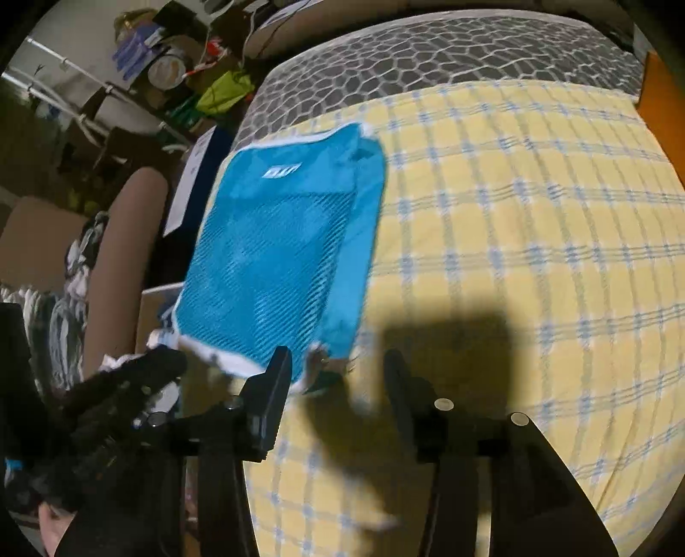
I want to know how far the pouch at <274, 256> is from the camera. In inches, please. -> Roughly 7.6 inches
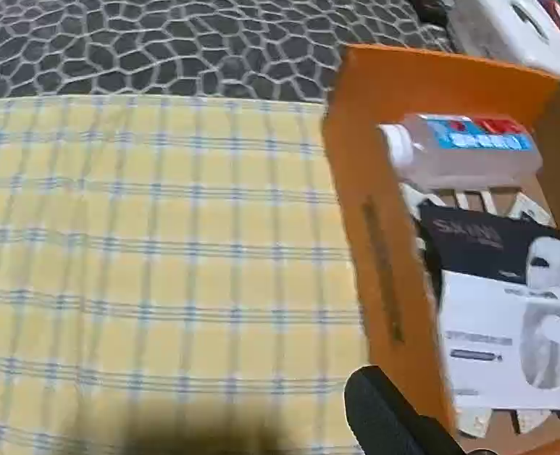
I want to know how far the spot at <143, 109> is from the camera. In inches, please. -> Roughly 13.9 inches
